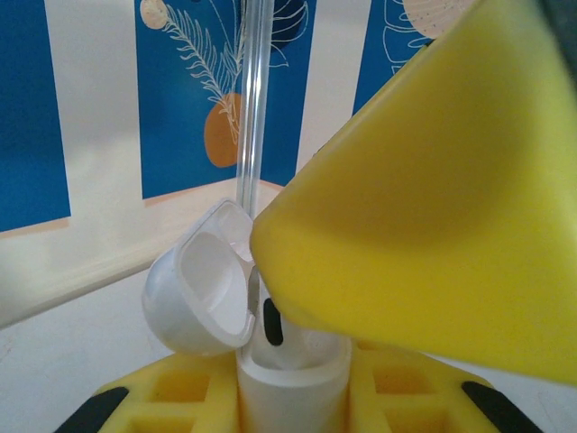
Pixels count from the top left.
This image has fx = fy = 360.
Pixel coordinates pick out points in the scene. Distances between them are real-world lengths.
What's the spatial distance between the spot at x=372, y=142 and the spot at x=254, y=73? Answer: 0.790m
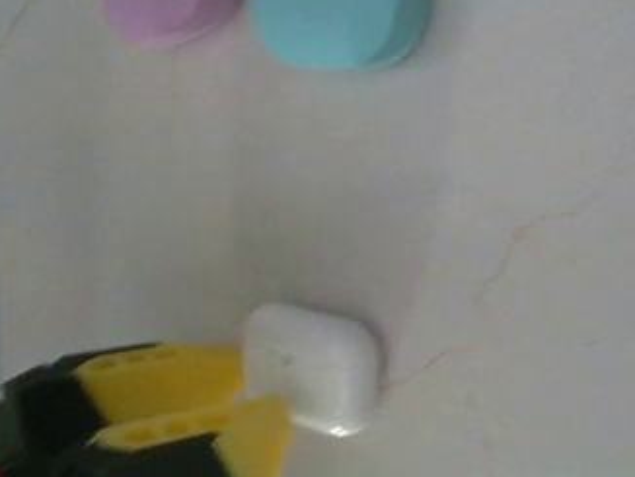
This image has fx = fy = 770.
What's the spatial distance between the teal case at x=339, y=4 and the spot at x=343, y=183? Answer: 0.068m
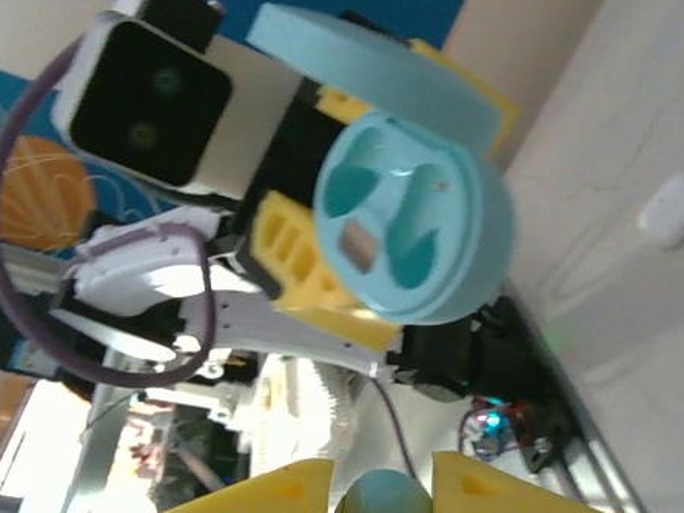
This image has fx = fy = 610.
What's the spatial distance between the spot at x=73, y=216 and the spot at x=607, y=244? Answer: 0.658m
